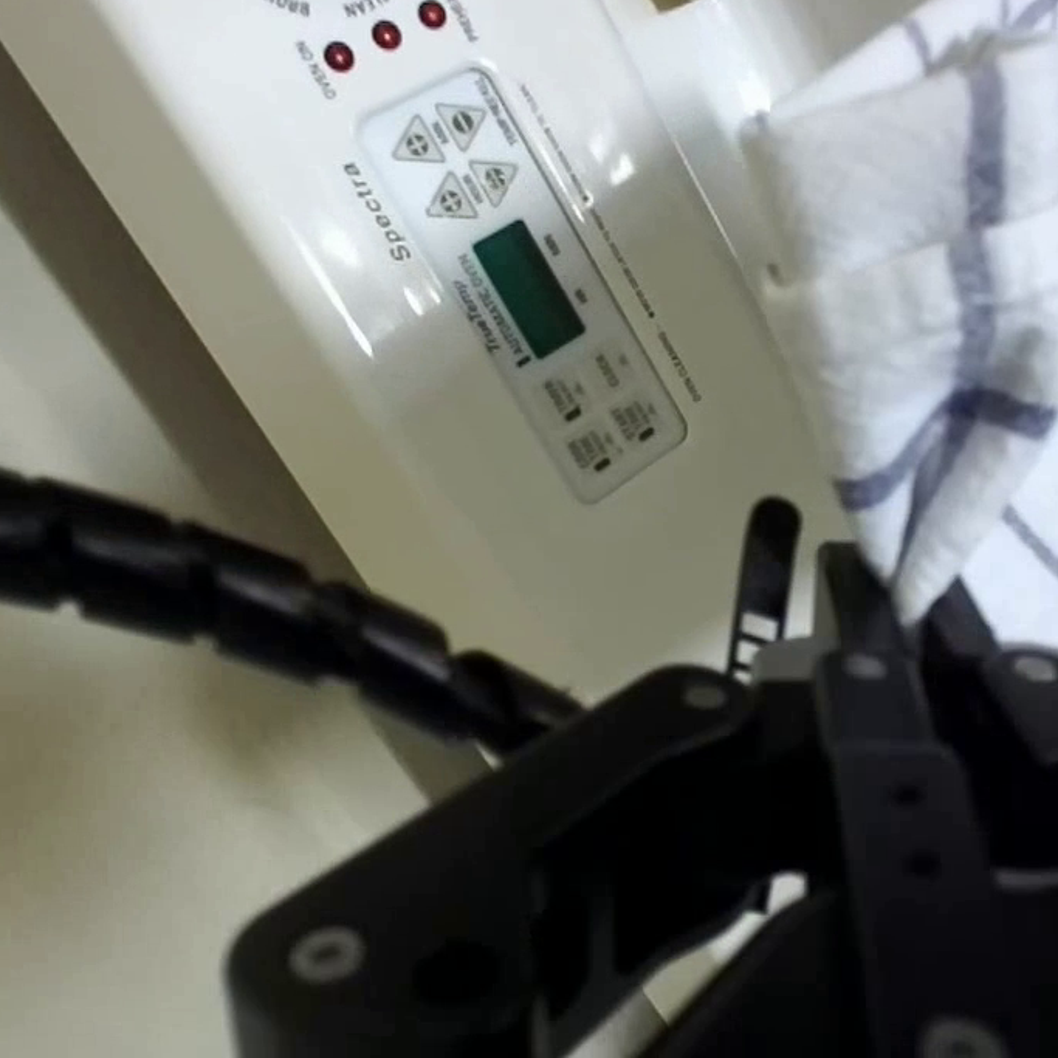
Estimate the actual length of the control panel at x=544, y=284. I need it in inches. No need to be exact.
Approx. 6 in
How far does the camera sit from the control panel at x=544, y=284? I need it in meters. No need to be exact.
Approx. 0.39 m
